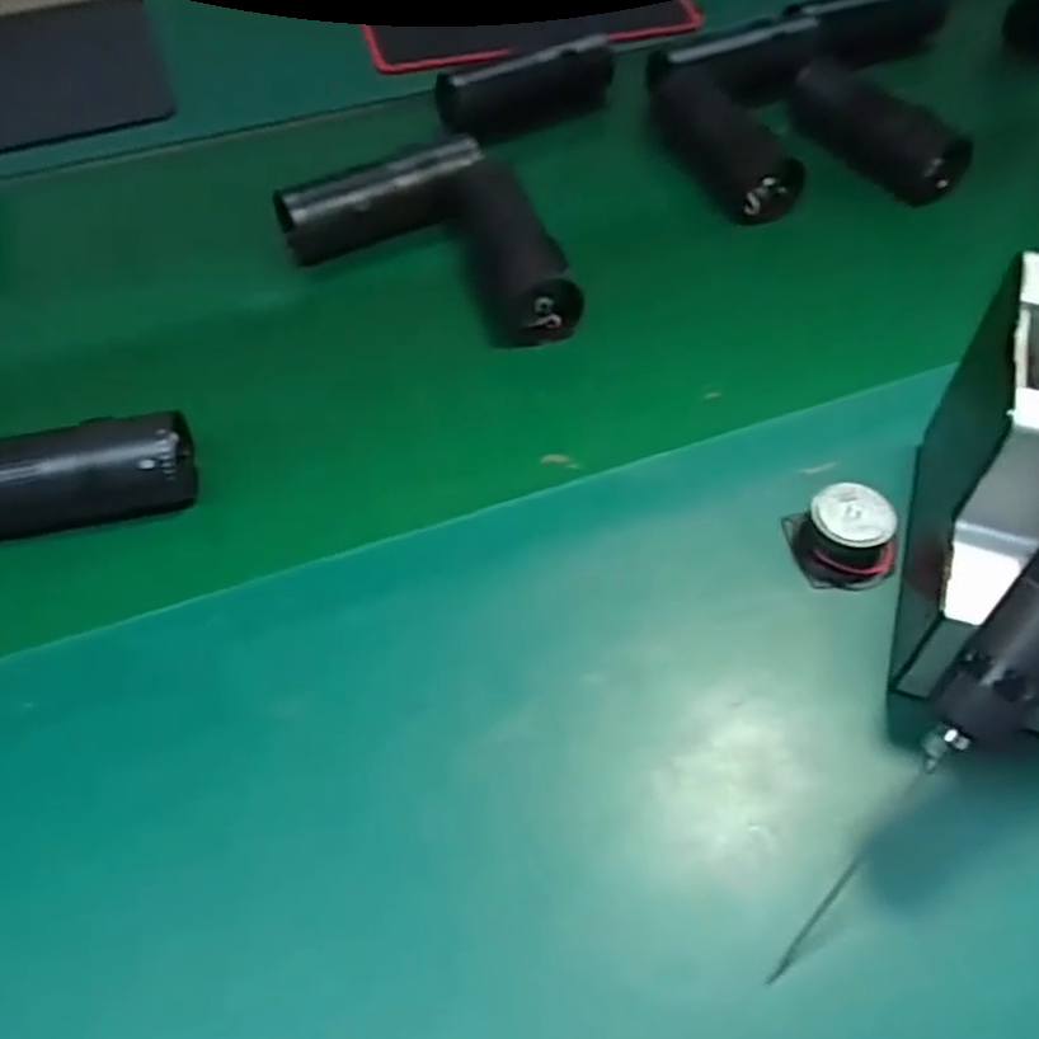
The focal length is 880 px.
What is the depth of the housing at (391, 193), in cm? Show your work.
Edges: (278, 219), (485, 155)
True size ~ 17.0 cm
Size in pixels = sqrt((485 - 278)**2 + (219 - 155)**2) = 217 px
Distance = focal length * true size / size in pixels = 880 * 17.0 / 217 = 68.9 cm
